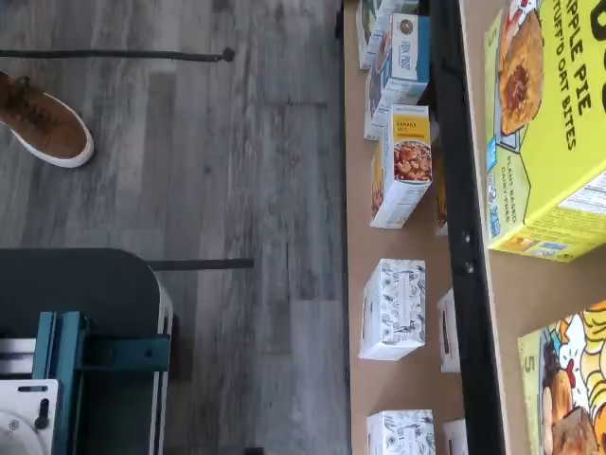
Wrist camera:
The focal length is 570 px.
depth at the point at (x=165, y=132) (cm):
114.4
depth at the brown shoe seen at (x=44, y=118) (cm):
104.2
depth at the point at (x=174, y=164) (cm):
112.2
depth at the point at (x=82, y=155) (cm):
108.4
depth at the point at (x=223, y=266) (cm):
105.9
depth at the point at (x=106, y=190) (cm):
110.0
